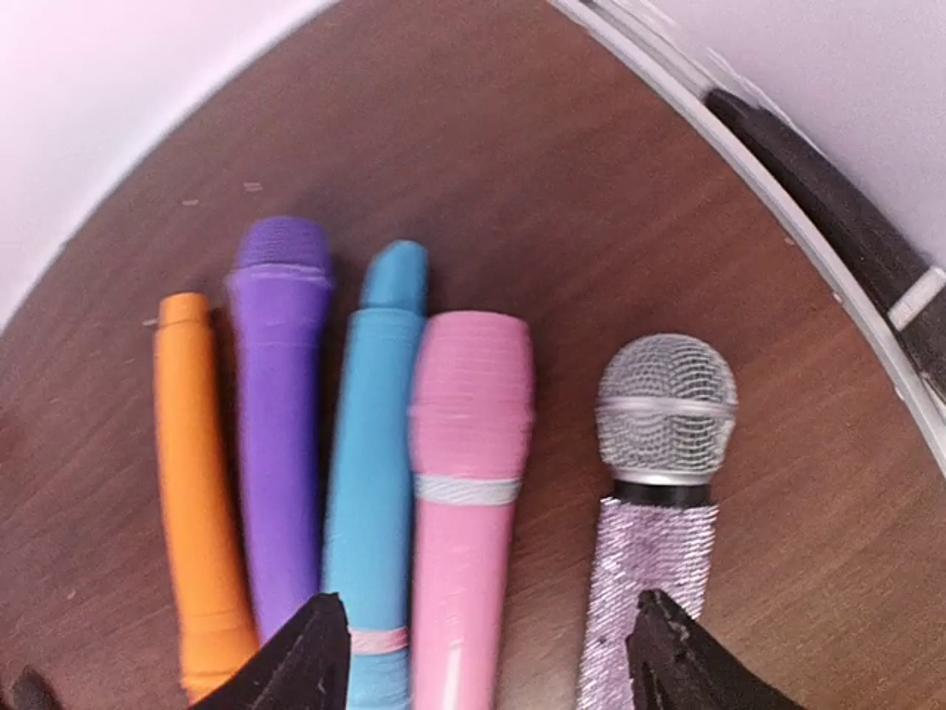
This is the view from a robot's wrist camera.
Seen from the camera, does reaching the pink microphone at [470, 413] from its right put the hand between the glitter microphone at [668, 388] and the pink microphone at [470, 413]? yes
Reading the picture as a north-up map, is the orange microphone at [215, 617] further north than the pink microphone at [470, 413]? no
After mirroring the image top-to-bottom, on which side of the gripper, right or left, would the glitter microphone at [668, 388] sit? right
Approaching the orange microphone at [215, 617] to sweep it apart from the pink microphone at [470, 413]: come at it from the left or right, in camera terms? right
